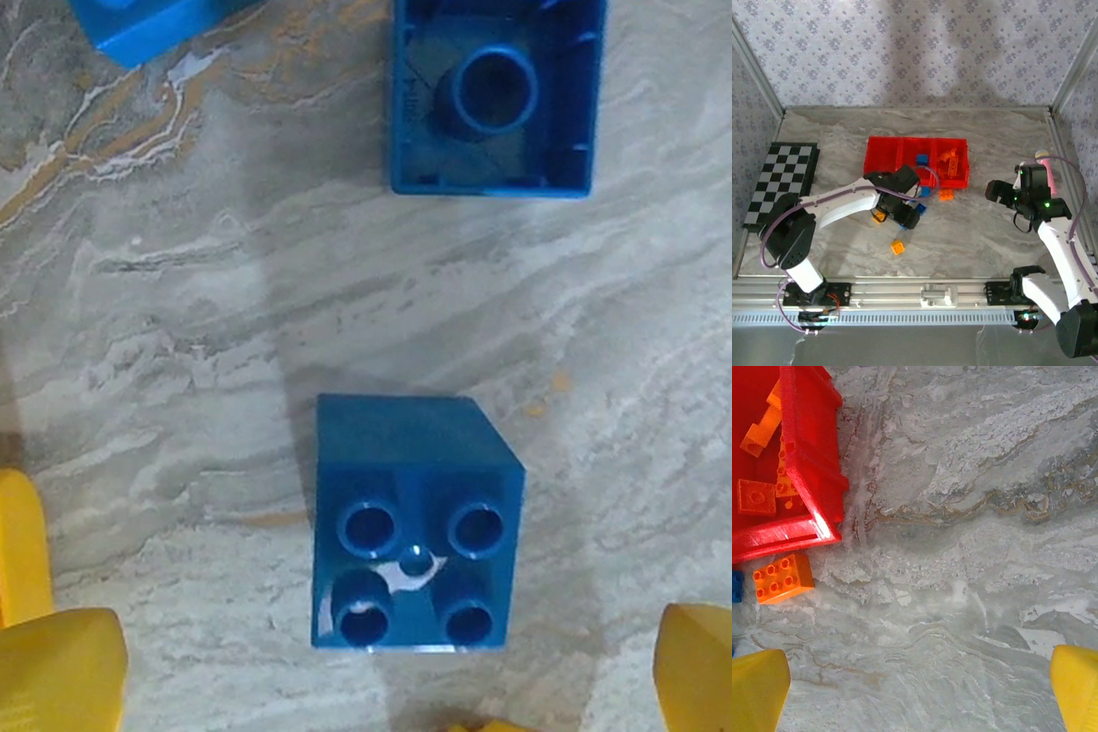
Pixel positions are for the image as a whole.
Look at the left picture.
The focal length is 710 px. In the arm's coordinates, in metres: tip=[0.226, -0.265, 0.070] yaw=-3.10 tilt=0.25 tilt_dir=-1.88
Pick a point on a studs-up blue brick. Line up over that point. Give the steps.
Studs-up blue brick: pixel (414, 544)
Spot straight below the gripper: (380, 599)
Offset right in the image ~ 0.005 m
Offset up in the image ~ 0.008 m
Image right, in the arm's axes = (cos(yaw), sin(yaw)) = (cos(-3.10), sin(-3.10)) = (-0.999, -0.042)
Image up, in the arm's axes = (-sin(yaw), cos(yaw)) = (0.042, -0.999)
Move = offset right * image right + offset up * image up = 0.005 * (-0.999, -0.042) + 0.008 * (0.042, -0.999) = (-0.005, -0.008) m
New position = tip + move = (0.226, -0.265) + (-0.005, -0.008) = (0.221, -0.273) m
Length of the move = sqrt((-0.005)**2 + (-0.008)**2) = 0.009 m
Already lined up (within 0.02 m)? 0.009 < 0.02, so yes
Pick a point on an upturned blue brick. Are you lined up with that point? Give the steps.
Upturned blue brick: pixel (495, 83)
Spot straight below the gripper: (380, 599)
Offset right in the image ~ 0.020 m
Offset up in the image ~ 0.077 m
Image right, in the arm's axes = (cos(yaw), sin(yaw)) = (cos(-3.10), sin(-3.10)) = (-0.999, -0.042)
Image up, in the arm's axes = (-sin(yaw), cos(yaw)) = (0.042, -0.999)
Move = offset right * image right + offset up * image up = 0.020 * (-0.999, -0.042) + 0.077 * (0.042, -0.999) = (-0.017, -0.078) m
New position = tip + move = (0.226, -0.265) + (-0.017, -0.078) = (0.209, -0.343) m
Length of the move = sqrt((-0.017)**2 + (-0.078)**2) = 0.080 m
Lined up (within 0.02 m)? 0.080 >= 0.02, so no
